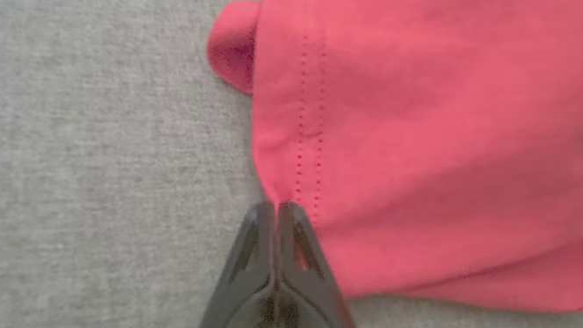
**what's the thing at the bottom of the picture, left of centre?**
it's the pointed tip of a gripper, with two dark fingers close together.

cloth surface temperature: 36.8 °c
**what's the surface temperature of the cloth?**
the cloth's surface temperature is 36.8 °c.

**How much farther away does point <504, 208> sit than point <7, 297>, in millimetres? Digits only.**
33

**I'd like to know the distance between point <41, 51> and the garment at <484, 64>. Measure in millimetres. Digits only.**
116

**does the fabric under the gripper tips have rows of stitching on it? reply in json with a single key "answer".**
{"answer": "yes"}

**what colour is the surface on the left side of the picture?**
light grey

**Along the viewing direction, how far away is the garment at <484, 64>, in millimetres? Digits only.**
114

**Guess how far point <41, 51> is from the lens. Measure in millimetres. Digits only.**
109

